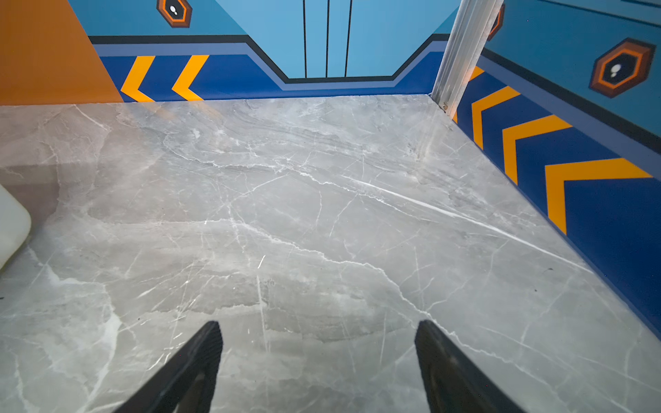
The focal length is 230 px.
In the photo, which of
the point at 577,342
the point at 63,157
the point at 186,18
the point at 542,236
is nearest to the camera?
the point at 577,342

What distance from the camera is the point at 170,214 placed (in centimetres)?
22.5

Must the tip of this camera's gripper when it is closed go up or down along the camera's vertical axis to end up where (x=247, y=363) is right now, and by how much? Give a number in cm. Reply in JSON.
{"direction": "down", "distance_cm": 4.7}

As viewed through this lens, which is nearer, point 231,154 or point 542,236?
point 542,236

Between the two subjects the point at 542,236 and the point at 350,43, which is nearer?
the point at 542,236

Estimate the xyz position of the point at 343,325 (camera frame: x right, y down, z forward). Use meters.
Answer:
(0.014, 0.083, 0.165)

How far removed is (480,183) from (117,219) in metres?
0.380

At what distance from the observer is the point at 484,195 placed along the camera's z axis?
25.4cm

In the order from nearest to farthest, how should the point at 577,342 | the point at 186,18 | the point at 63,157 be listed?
the point at 577,342
the point at 63,157
the point at 186,18

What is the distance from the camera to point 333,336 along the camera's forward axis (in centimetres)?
16.0

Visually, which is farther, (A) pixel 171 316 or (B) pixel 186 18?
(B) pixel 186 18

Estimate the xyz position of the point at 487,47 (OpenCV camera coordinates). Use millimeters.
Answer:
(262, -228, 368)

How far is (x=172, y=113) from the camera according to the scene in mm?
356

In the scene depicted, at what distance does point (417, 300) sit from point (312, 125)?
0.255 meters

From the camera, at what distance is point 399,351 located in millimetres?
155

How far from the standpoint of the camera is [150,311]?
16.7 centimetres

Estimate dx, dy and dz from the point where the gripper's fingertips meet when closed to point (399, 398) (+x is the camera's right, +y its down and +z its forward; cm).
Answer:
(4.6, 6.1, 4.4)

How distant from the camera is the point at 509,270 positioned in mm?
196

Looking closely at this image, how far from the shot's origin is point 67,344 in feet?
0.497

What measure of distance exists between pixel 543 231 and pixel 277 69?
1.387 feet

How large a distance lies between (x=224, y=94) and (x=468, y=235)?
432mm

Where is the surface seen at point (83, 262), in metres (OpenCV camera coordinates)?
(-0.197, 0.048, 0.190)

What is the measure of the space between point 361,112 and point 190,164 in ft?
0.838

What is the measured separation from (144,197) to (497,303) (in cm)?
33.3

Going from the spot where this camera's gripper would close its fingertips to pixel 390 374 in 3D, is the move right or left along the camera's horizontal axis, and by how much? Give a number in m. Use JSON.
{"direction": "right", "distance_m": 0.044}

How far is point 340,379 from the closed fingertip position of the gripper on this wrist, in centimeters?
7.4

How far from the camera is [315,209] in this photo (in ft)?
0.771
